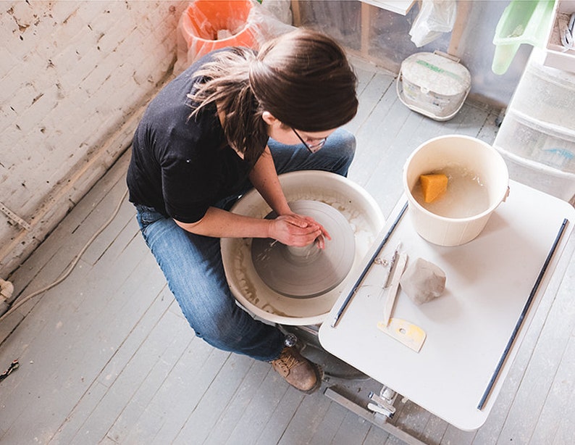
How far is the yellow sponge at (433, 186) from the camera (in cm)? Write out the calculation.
Opposite edges: (430, 173), (430, 203)
Real size ≈ 6.6 cm
Size in pixels = 203 - 173 = 30 px
Focal length ≈ 500 px
Distance from the camera = focal length × real size / size in pixels = 500 × 6.6 / 30 = 110.0 cm
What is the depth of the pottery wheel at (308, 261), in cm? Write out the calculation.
Opposite edges: (250, 249), (356, 249)
Real size ≈ 28.4 cm
Size in pixels = 356 - 250 = 106 px
Distance from the camera = focal length × real size / size in pixels = 500 × 28.4 / 106 = 134.0 cm
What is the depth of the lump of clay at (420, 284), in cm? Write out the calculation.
Opposite edges: (408, 264), (440, 296)
Real size ≈ 9.0 cm
Size in pixels = √((440 - 408)² + (296 - 264)²) = 45 px
Distance from the camera = focal length × real size / size in pixels = 500 × 9.0 / 45 = 100.0 cm
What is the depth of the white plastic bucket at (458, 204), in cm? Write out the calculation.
Opposite edges: (456, 134), (456, 246)
Real size ≈ 23.6 cm
Size in pixels = 246 - 134 = 112 px
Distance from the camera = focal length × real size / size in pixels = 500 × 23.6 / 112 = 105.4 cm
